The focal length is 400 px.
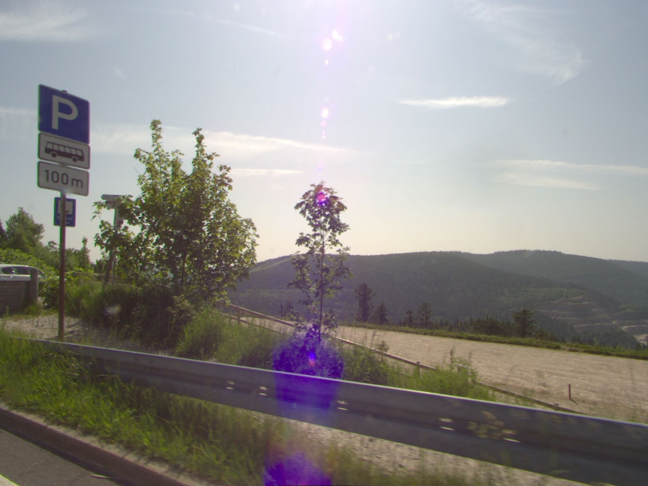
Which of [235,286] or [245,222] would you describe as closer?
[235,286]

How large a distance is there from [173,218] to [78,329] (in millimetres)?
3121

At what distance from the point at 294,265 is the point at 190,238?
7.89 ft

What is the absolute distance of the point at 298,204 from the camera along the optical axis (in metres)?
8.32

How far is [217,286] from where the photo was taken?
9947 mm

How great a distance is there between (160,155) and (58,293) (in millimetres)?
7500

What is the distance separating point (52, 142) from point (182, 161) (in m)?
4.50

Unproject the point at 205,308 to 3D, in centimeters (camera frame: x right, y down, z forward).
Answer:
(-225, 119, 741)

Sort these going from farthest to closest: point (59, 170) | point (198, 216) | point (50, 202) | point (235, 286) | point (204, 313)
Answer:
point (50, 202)
point (235, 286)
point (198, 216)
point (204, 313)
point (59, 170)

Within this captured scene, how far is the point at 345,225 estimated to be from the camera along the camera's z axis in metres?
8.25

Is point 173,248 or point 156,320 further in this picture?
point 173,248

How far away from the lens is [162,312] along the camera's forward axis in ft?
25.4

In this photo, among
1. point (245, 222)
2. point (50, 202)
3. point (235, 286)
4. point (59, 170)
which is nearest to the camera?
point (59, 170)

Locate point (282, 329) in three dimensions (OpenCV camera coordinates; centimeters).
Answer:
(-608, 1199, 5671)

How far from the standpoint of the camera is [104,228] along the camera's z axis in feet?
28.6

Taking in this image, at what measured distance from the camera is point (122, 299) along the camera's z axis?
29.0 ft

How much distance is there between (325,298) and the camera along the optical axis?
27.6ft

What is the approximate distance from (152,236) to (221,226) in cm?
215

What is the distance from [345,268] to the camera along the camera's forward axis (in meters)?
8.61

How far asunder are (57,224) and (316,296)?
31.3ft

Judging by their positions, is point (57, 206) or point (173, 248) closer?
point (173, 248)

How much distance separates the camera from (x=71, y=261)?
36489 mm

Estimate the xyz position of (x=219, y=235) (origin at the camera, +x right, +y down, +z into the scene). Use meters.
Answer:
(-2.47, -0.16, 9.29)
